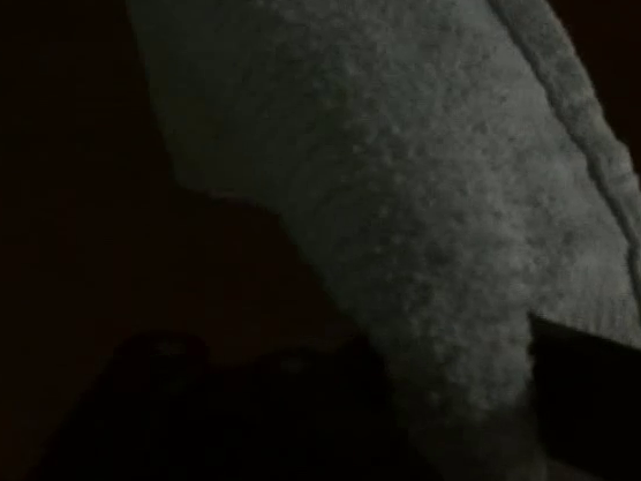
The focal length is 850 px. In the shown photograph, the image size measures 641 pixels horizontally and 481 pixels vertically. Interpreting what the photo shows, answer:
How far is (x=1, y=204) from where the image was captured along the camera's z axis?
0.367 metres

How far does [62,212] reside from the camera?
1.212 feet

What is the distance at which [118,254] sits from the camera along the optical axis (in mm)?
379

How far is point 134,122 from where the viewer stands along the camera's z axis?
1.146 ft

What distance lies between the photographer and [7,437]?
426mm

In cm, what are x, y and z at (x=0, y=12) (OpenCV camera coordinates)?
(-12.6, -9.0, 32.8)

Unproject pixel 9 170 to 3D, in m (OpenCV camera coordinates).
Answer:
(-0.134, -0.030, 0.360)

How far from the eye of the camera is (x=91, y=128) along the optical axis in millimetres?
351

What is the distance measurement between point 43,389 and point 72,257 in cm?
7.6

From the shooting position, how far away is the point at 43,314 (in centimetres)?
39.4

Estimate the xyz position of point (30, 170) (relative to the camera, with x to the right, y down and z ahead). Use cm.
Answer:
(-12.5, -3.0, 36.0)

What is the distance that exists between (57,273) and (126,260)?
0.033m

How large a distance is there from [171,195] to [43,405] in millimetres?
134

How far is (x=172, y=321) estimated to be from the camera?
395 millimetres

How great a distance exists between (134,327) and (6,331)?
61 mm

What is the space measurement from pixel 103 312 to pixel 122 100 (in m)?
0.105

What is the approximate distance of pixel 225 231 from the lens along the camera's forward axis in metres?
0.373

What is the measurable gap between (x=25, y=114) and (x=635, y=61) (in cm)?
25.0
